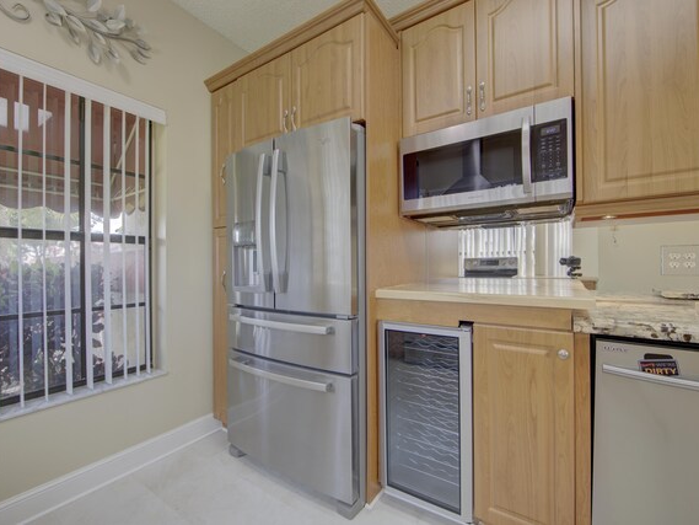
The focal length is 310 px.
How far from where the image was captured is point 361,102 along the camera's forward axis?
1466 millimetres

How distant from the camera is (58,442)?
1522mm

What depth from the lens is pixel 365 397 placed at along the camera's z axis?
1.42 metres

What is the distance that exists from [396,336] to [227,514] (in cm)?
109

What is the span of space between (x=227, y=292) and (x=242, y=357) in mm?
392

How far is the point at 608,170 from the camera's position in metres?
1.27

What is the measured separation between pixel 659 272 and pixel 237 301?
2.34 metres

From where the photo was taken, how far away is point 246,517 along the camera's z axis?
1.40 metres

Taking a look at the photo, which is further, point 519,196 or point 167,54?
point 167,54

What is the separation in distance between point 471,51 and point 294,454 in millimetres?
2127

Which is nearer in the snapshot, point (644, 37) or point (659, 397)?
point (659, 397)

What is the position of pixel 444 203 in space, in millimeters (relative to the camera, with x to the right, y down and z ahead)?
(475, -294, 1547)

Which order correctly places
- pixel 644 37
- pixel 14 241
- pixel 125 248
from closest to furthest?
pixel 644 37
pixel 14 241
pixel 125 248

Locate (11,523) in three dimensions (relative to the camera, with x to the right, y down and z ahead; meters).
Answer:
(-1.43, 1.10, 1.38)

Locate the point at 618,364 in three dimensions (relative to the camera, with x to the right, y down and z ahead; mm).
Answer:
(883, 334, 996)

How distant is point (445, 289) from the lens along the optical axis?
1.42 meters

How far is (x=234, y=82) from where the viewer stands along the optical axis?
2.06 m

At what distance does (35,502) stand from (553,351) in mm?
2257

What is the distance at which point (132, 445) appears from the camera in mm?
1769

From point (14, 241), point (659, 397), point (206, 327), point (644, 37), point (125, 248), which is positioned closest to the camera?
point (659, 397)

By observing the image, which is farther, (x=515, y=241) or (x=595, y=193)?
(x=515, y=241)

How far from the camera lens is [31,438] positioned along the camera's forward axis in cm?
145

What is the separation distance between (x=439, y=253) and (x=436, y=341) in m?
0.88
